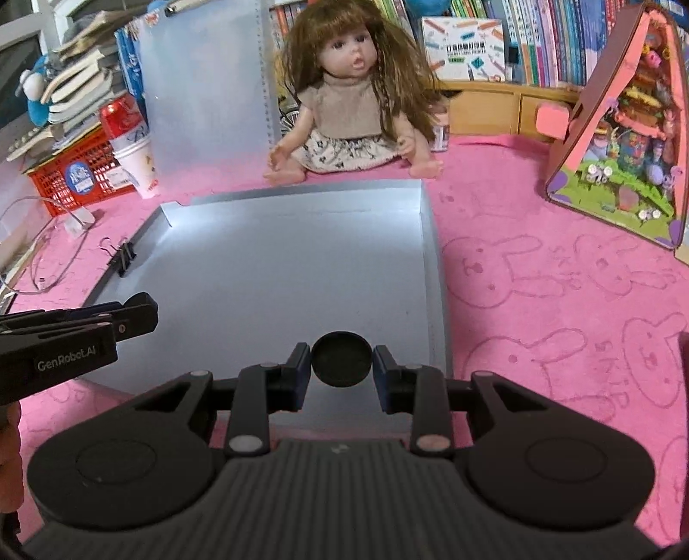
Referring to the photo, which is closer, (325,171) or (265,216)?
(265,216)

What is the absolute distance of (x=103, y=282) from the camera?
0.254 metres

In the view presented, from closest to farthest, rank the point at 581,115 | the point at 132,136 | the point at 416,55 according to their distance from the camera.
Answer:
the point at 581,115 → the point at 416,55 → the point at 132,136

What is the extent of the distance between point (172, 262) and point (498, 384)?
1.020ft

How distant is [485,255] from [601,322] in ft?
0.380

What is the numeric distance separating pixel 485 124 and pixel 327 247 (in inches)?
12.67

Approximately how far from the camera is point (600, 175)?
0.780 ft

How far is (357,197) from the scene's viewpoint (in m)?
0.302

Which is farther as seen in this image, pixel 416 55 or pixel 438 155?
pixel 438 155

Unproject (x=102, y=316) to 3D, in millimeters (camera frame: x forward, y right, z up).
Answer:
(140, -131, -23)

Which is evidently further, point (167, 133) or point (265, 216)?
point (167, 133)

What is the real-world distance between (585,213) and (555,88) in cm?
25.0

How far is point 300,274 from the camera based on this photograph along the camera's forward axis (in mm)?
260

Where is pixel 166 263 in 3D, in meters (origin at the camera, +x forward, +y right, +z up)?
(0.298, -0.180, 0.011)

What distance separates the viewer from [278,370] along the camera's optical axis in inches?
3.83

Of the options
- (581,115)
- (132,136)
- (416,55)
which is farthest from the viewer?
(132,136)

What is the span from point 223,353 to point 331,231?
0.145 metres

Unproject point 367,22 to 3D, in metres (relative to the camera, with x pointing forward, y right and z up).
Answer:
(0.274, 0.030, 0.280)

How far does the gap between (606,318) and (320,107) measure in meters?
0.381

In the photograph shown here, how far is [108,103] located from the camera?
33.4cm

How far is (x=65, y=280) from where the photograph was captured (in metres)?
0.328

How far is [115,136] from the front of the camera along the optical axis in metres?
0.364

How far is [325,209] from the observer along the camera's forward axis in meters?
0.312
